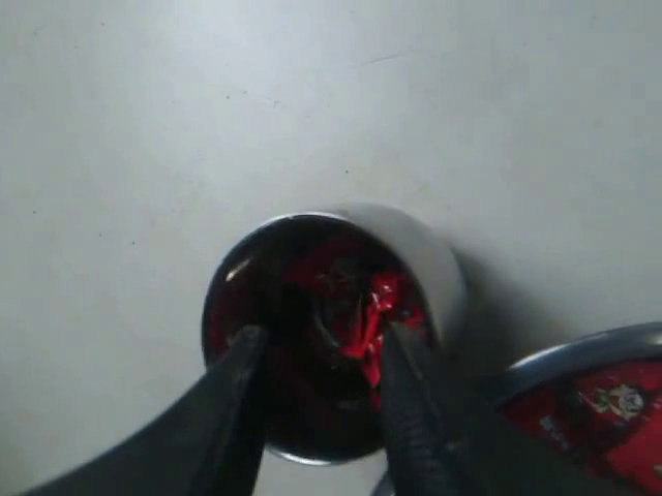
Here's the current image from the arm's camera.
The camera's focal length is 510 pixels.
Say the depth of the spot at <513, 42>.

About 19.0 centimeters from the camera.

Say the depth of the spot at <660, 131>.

About 17.3 centimeters from the camera.

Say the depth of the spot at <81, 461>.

About 26.5 centimeters from the camera.

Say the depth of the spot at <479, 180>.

About 19.4 centimeters from the camera.

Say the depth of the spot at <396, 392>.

About 9.9 centimeters from the camera.

